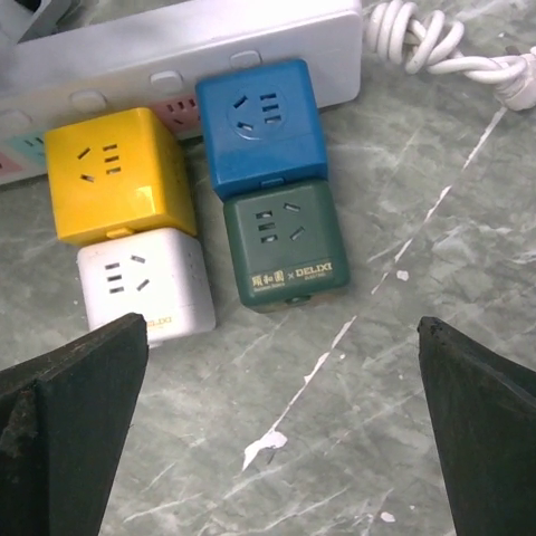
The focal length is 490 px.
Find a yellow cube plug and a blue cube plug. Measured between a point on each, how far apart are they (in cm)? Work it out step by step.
Yellow cube plug: pixel (121, 194), depth ≈ 24.4 cm
Blue cube plug: pixel (265, 144), depth ≈ 24.1 cm
Offset in the image plane ≈ 7.7 cm
Depth offset = 24.4 - 24.1 = 0.3 cm
Straight-line distance = √(offset in the image plane² + depth offset²) = √(7.7² + 0.3²) = 7.7 cm
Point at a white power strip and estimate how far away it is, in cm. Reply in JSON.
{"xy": [124, 64], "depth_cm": 23.2}
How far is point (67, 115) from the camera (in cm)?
25.4
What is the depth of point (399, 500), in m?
0.284
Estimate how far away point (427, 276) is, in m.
0.293
